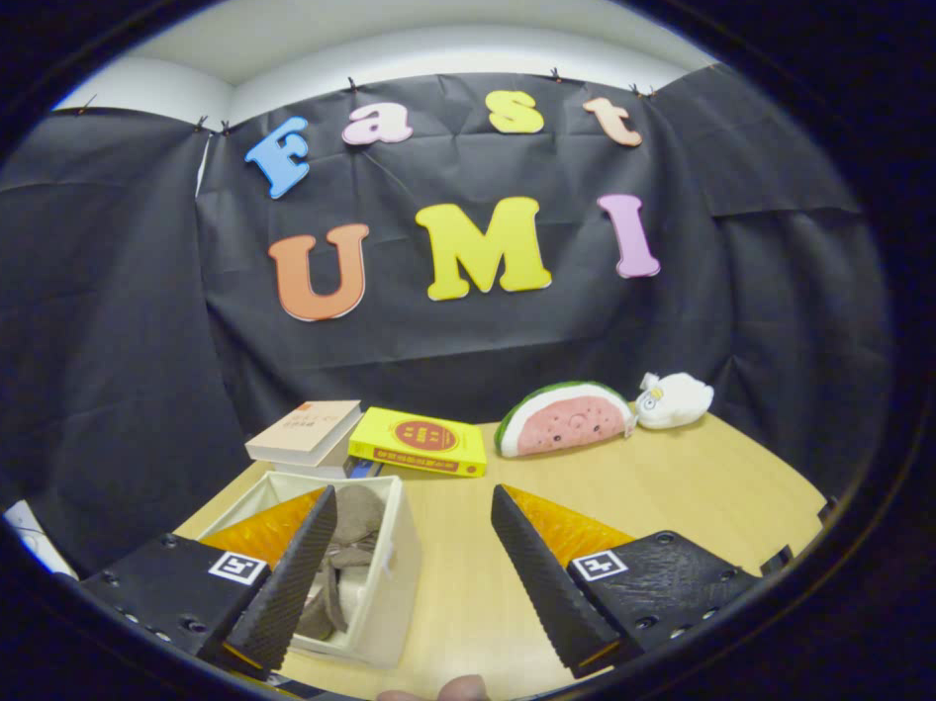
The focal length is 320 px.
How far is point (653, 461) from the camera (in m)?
0.457
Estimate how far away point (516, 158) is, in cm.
77.2
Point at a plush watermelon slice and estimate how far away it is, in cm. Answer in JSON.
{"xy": [574, 412], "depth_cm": 57.8}
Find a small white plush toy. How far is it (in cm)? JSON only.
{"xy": [675, 400], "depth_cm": 52.7}
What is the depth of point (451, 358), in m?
0.902
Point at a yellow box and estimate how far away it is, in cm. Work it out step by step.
Location: (407, 440)
Edge pixels: (354, 430), (485, 454)
Size in pixels = √((485 - 354)² + (454 - 430)²) = 133 px
True size ≈ 25.8 cm
Depth = focal length · true size / size in pixels = 320 · 25.8 / 133 = 62.1 cm
